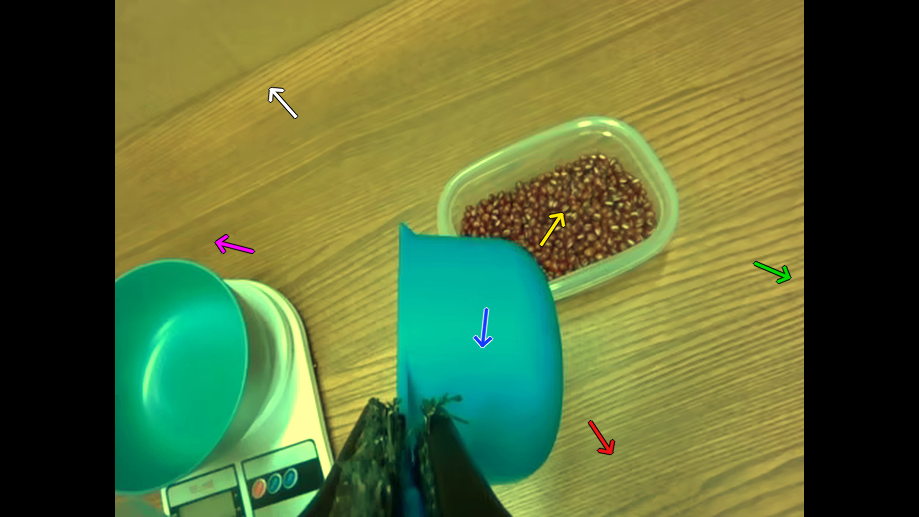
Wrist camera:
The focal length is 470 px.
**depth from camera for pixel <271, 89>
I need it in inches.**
20.6 in

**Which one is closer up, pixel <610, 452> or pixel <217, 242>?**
pixel <610, 452>

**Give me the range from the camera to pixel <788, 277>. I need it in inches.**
14.6 in

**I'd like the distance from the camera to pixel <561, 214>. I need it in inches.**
14.4 in

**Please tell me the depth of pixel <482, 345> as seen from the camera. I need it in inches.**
3.8 in

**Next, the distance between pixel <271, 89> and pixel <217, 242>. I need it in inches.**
7.4 in

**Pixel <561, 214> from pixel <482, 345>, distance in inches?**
11.1 in

